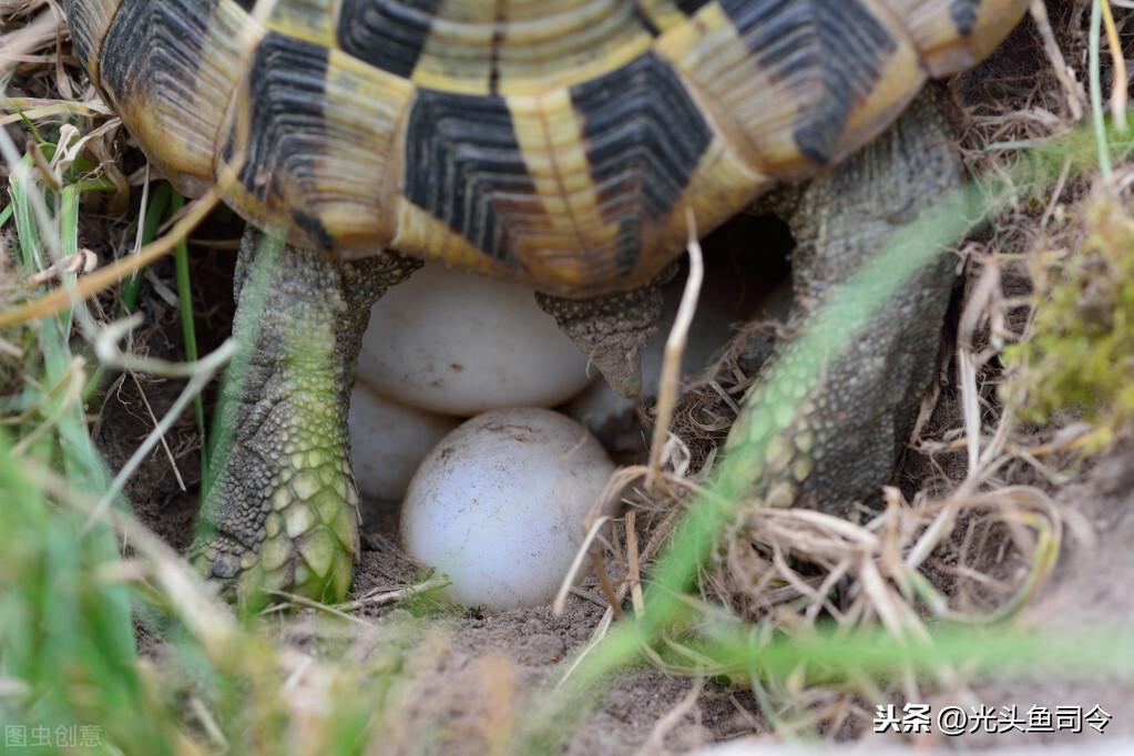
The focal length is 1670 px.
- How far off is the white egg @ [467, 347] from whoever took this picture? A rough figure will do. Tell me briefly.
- Estimated at 0.24 meters.
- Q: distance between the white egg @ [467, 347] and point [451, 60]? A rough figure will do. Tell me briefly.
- Looks like 0.05 meters.
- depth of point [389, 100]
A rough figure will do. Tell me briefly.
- Around 0.21 meters.
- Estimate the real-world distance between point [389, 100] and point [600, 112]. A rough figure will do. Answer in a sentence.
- I get 0.03 meters.
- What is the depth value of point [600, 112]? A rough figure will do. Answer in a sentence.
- Its depth is about 0.20 meters.
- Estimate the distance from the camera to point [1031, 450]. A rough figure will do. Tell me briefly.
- 0.20 meters from the camera.
